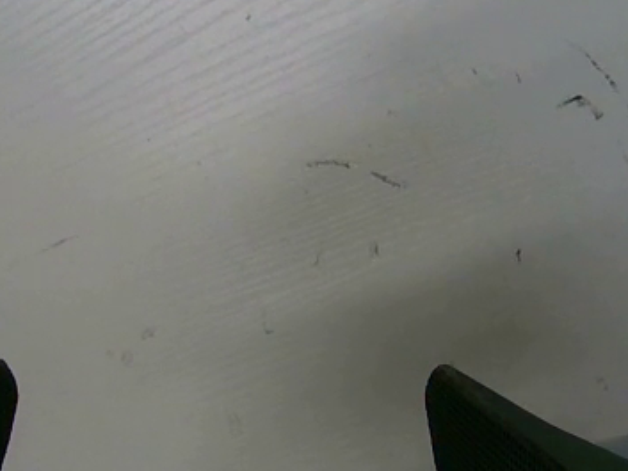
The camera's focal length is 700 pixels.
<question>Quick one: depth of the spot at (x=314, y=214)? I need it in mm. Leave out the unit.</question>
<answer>264</answer>
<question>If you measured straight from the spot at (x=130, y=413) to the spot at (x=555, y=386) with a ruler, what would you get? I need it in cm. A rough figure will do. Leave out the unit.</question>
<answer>17</answer>
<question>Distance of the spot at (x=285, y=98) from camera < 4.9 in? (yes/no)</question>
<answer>No.</answer>
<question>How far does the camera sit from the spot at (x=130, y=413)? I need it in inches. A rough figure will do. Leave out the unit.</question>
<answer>11</answer>
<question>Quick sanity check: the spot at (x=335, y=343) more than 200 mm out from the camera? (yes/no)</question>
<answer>Yes.</answer>
